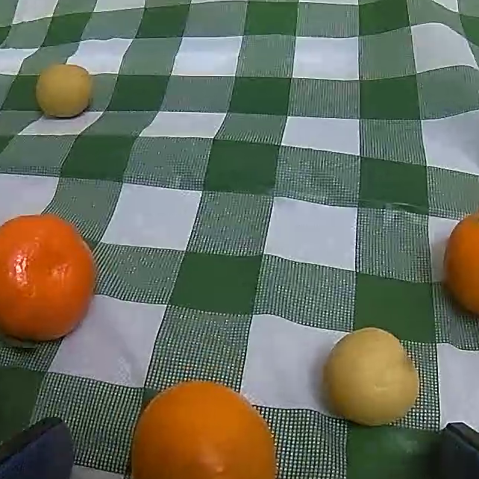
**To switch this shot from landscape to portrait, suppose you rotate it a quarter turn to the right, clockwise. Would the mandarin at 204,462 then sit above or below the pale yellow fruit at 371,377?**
Above.

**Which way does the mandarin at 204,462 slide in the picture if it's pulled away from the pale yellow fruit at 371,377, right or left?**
Left.

